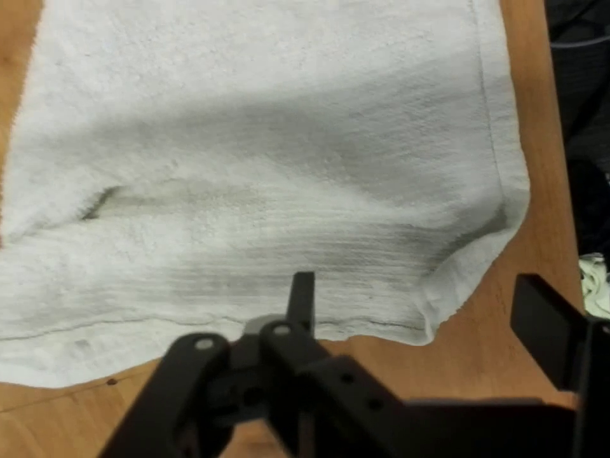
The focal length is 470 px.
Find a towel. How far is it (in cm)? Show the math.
Pixel: (259, 140)
Opposite edges: (2, 193), (528, 193)
Span in the image = 528 - 2 = 526 px
True span ≈ 27.3 cm
Distance = focal length * true span / span in the image = 470 * 27.3 / 526 = 24.4 cm
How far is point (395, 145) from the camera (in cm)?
24.5
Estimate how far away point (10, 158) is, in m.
0.237
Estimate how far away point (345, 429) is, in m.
0.083
